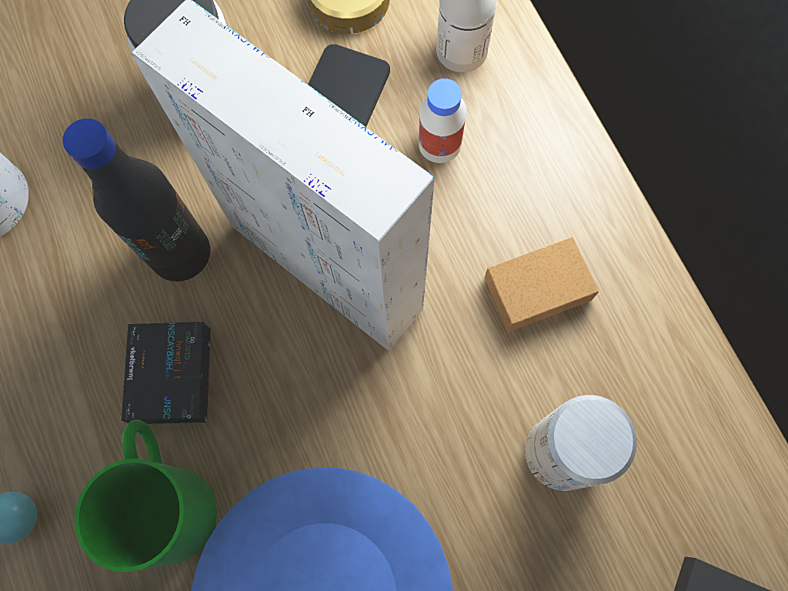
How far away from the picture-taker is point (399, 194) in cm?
44.6

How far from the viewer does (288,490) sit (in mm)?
671

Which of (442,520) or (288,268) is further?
(288,268)

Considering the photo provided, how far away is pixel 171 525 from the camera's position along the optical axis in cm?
67.4

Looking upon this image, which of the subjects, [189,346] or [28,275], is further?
[28,275]

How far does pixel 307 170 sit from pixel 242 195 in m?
0.159

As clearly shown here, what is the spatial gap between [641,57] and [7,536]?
1007 mm

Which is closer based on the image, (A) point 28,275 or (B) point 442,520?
(B) point 442,520

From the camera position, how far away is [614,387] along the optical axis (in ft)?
2.320

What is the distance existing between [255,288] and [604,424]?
0.345 metres

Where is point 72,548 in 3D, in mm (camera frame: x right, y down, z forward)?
(-278, 219, 674)

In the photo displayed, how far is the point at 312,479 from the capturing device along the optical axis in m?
0.672

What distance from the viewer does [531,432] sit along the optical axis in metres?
0.679

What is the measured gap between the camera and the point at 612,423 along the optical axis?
1.893ft

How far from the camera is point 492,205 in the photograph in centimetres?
75.8

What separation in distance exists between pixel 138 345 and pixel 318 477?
0.655 feet

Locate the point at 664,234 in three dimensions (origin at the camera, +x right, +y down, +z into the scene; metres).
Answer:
(0.260, -0.059, 0.748)
